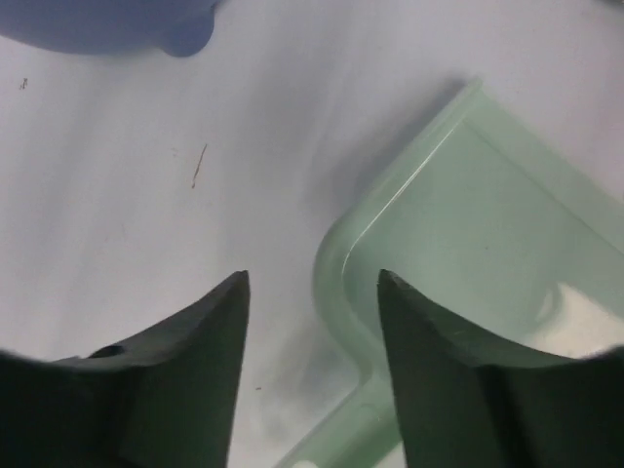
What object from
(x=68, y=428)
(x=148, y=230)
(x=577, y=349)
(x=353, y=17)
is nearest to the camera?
(x=68, y=428)

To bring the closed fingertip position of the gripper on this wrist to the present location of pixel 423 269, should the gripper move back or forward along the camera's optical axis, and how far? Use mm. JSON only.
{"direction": "forward", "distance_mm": 31}

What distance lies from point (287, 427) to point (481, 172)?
0.516 ft

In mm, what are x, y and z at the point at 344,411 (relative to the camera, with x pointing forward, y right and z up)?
(186, 14, -86)

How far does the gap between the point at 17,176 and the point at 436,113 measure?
0.255 metres

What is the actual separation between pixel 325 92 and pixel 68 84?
0.537 feet

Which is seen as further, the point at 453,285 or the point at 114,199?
the point at 114,199

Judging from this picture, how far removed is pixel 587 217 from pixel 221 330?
0.161m

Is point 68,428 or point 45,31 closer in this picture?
point 68,428

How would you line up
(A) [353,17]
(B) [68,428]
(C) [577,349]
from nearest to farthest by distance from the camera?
(B) [68,428] < (C) [577,349] < (A) [353,17]

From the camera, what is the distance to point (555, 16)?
0.564 ft

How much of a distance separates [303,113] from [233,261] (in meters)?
0.086

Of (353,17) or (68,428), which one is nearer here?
(68,428)

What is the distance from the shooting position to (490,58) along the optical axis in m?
0.178

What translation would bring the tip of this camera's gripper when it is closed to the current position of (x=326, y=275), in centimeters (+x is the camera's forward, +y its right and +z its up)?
(4.2, 0.6, -0.3)

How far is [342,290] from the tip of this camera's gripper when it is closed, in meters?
0.043

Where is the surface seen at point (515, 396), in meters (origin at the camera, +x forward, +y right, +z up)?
(0.049, 0.026, -0.021)

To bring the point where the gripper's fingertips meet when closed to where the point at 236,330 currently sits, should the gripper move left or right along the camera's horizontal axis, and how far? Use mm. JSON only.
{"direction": "left", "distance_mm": 25}

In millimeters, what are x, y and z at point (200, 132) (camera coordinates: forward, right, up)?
(211, -64, 58)

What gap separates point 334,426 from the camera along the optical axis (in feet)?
0.613

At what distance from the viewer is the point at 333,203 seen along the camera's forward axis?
0.192 m

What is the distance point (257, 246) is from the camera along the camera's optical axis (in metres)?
0.200

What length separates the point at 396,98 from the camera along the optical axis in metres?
0.187

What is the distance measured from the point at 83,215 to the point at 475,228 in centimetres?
21.9

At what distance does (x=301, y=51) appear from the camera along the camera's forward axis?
0.654 feet

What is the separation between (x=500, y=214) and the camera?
0.174 m

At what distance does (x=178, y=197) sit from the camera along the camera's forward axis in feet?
0.696
